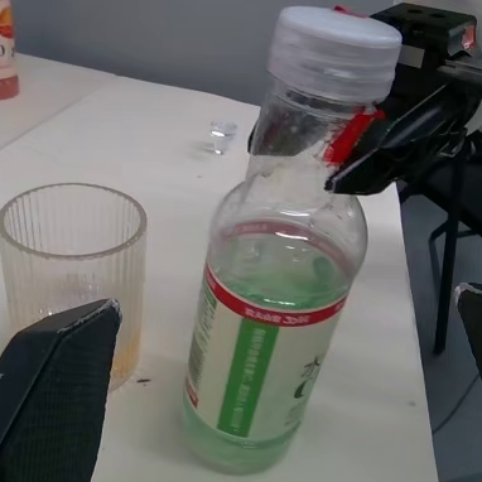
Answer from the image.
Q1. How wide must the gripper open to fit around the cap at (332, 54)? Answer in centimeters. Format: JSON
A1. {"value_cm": 4}

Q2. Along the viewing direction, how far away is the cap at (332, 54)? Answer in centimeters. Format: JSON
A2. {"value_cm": 14}

